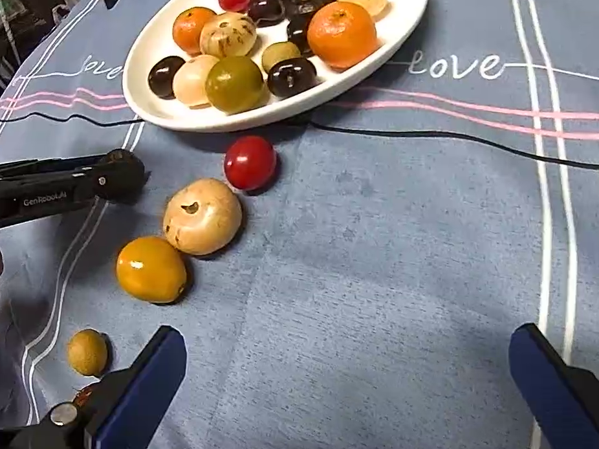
depth reading for the small yellow fruit near [87, 347]: 18.7 centimetres.
estimated depth of the orange fruit near [342, 32]: 23.0 centimetres.
gripper opening for the red tomato near [249, 164]: 3.1 centimetres.
